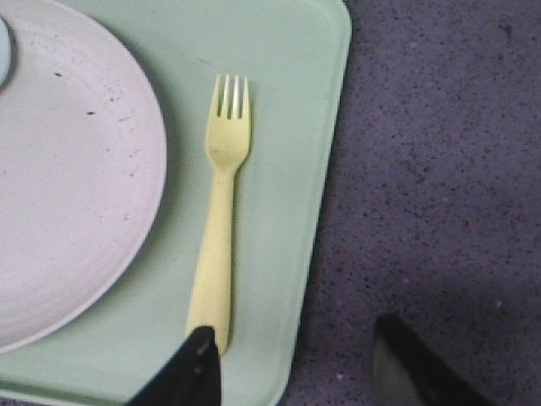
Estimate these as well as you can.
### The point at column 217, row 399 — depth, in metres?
0.103 m

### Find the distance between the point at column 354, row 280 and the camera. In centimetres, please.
30.4 cm

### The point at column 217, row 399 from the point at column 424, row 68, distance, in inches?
11.2 in

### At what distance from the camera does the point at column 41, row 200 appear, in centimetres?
30.5 cm

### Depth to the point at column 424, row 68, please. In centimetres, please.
33.9 cm

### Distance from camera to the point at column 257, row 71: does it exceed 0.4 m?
no

